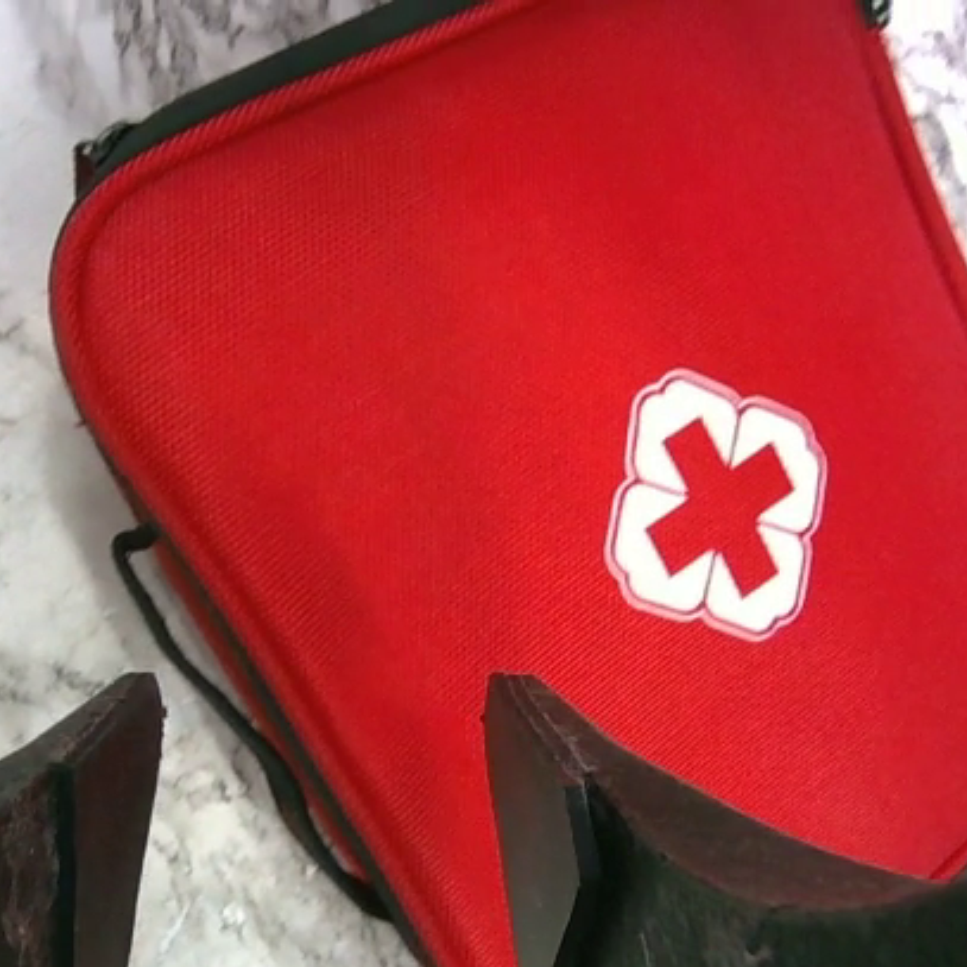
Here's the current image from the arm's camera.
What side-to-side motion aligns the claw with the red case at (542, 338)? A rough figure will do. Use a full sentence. Measured sideways from the fingers, the position of the red case at (542, 338) is 0.05 meters right.
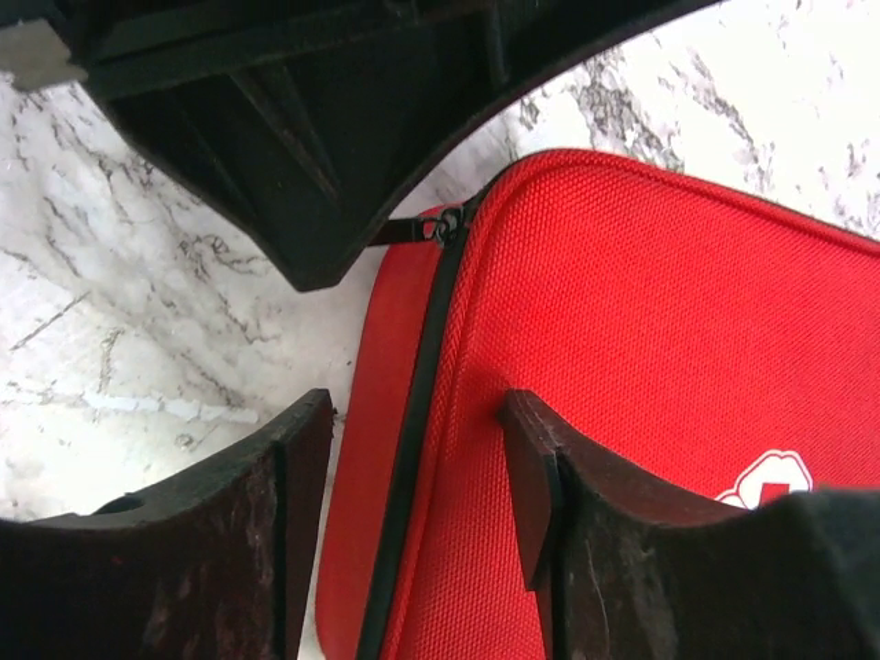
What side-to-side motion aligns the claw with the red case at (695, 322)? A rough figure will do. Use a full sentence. Measured sideways from the fingers, the position of the red case at (695, 322) is 0.09 meters right.
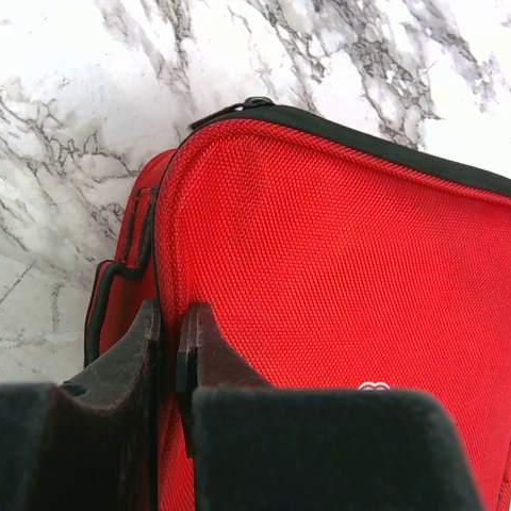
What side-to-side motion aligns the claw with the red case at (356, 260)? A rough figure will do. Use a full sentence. Measured sideways from the fingers, the position of the red case at (356, 260) is 0.07 meters right.
